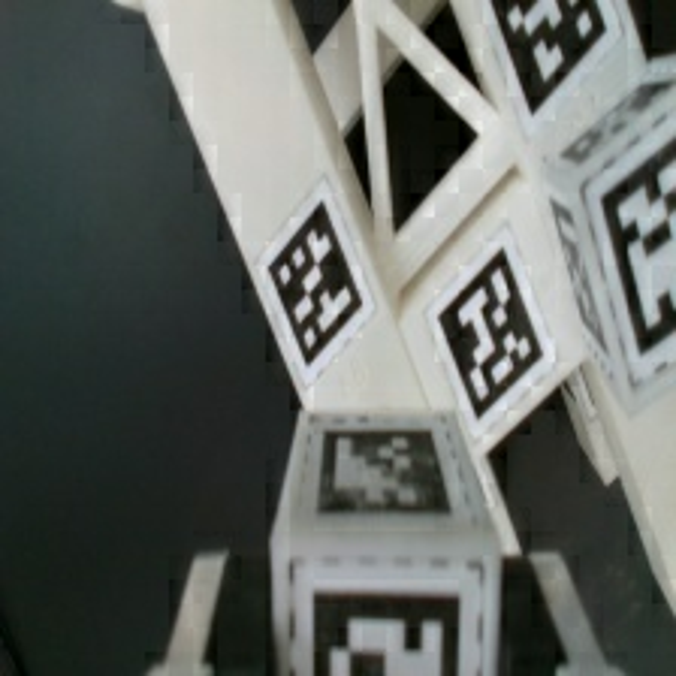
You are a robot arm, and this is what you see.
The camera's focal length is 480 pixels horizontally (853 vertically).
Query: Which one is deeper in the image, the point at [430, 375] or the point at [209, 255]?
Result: The point at [209, 255].
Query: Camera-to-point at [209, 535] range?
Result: Approximately 26.5 cm.
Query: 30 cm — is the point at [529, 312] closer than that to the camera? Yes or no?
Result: Yes.
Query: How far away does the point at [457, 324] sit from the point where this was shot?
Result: Approximately 13.5 cm.
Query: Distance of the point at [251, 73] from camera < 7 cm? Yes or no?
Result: No.
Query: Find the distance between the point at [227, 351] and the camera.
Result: Approximately 24.9 cm.
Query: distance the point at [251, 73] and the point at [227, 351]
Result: Approximately 13.0 cm.
